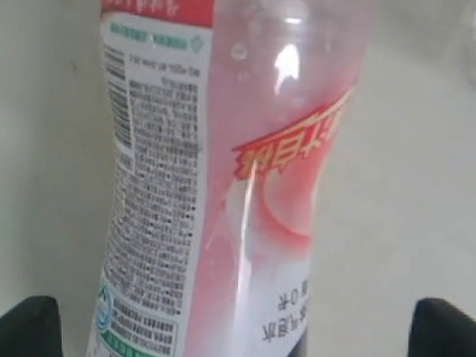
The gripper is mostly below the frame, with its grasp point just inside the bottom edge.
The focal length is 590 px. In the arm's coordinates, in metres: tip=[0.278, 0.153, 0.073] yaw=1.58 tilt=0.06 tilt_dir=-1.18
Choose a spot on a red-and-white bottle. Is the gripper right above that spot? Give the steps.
Red-and-white bottle: at (213, 212)
Going straight down, the gripper lands at: (244, 278)
Gap right in the image ≈ -0.008 m
Gap up in the image ≈ 0.016 m
Image right, in the arm's axes = (cos(yaw), sin(yaw)) = (cos(1.58), sin(1.58)) = (-0.009, 1.000)
Image up, in the arm's axes = (-sin(yaw), cos(yaw)) = (-1.000, -0.009)
Move = gap right · image right + gap up · image up = -0.008 · (-0.009, 1.000) + 0.016 · (-1.000, -0.009) = (-0.016, -0.008) m
Target = tip + move = (0.278, 0.153) + (-0.016, -0.008) = (0.262, 0.145) m
Length of the move = √((-0.016)² + (-0.008)²) = 0.018 m
Lined up (within 0.02 m)? 0.018 < 0.02, so yes
